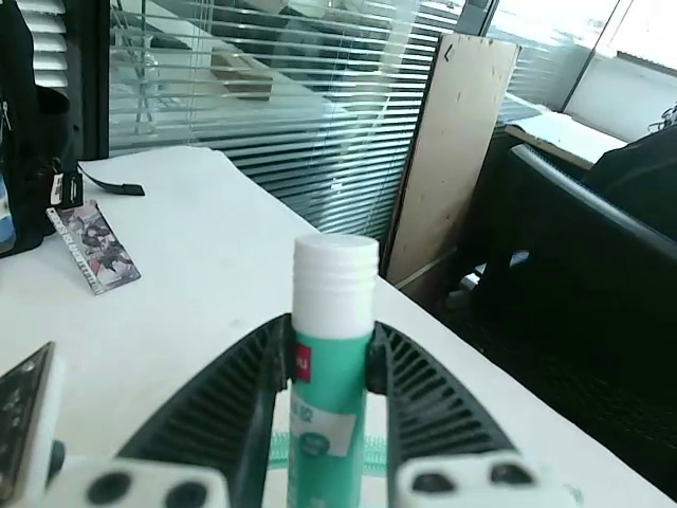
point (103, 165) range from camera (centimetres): 67
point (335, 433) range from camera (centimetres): 13
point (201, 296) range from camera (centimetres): 50
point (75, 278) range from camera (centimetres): 48
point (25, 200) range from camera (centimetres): 46
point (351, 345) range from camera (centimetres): 13
